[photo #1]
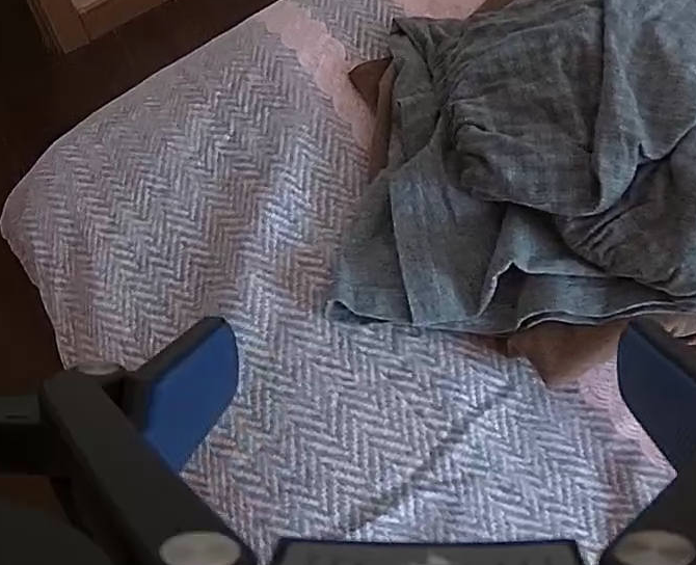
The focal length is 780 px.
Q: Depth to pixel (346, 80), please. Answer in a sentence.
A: Its depth is about 54.7 centimeters.
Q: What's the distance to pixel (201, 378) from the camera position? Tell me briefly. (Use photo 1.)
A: Maybe 12.5 centimeters.
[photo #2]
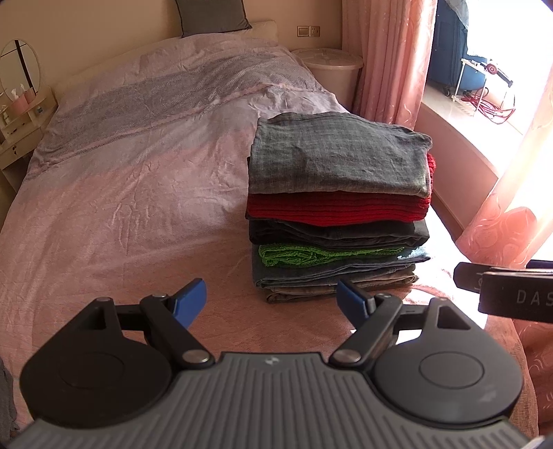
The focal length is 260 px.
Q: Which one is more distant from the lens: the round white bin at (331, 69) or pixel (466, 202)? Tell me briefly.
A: The round white bin at (331, 69), by depth.
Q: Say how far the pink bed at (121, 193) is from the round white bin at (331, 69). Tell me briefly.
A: About 127.2 centimeters apart.
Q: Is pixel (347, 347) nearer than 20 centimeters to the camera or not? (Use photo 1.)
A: no
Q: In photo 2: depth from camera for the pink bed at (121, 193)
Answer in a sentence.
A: The camera is 64.3 centimeters from the pink bed at (121, 193).
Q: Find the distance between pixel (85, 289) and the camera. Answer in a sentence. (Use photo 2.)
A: It's 44.9 centimeters away.
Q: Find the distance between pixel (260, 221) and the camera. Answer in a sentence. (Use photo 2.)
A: It's roughly 38.0 centimeters from the lens.
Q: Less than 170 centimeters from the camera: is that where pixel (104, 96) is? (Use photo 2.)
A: yes
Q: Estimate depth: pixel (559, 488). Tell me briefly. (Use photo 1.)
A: Maybe 40.3 centimeters.
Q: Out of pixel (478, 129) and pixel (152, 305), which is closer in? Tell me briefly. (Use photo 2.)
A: Pixel (152, 305).
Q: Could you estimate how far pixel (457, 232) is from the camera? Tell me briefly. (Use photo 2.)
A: Close to 107.0 centimeters.
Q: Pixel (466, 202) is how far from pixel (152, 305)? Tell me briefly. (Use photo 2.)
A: About 133.7 centimeters.
